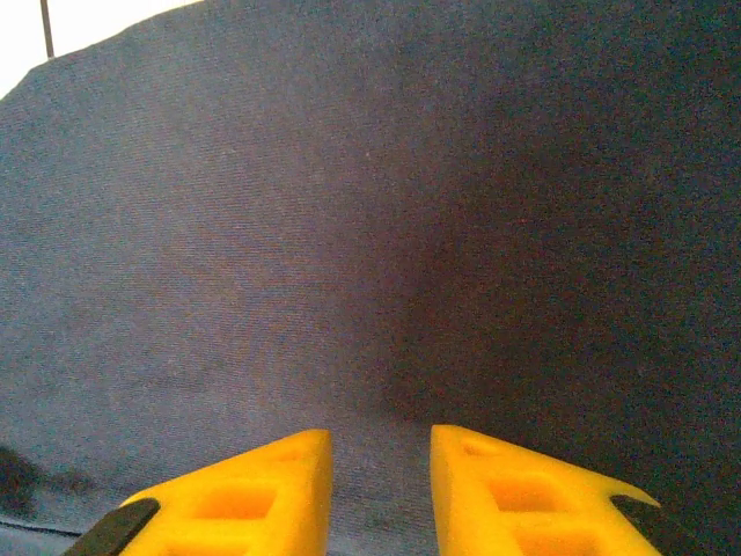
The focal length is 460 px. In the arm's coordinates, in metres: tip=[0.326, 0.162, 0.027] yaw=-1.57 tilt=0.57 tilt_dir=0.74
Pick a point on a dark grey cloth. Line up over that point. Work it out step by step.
Dark grey cloth: at (368, 220)
Where the gripper would land: (407, 425)
Error right in the image ≈ -0.008 m
Error up in the image ≈ 0.048 m
Image right, in the arm's axes = (cos(yaw), sin(yaw)) = (cos(-1.57), sin(-1.57)) = (0.001, -1.000)
Image up, in the arm's axes = (-sin(yaw), cos(yaw)) = (1.000, 0.001)
Move = error right × image right + error up × image up = -0.008 × (0.001, -1.000) + 0.048 × (1.000, 0.001) = (0.048, 0.008) m
Target = tip + move = (0.326, 0.162) + (0.048, 0.008) = (0.374, 0.170) m
Distance to move = √(0.048² + 0.008²) = 0.049 m
Lined up before moving (within 0.02 m)? 0.049 ≥ 0.02, so no
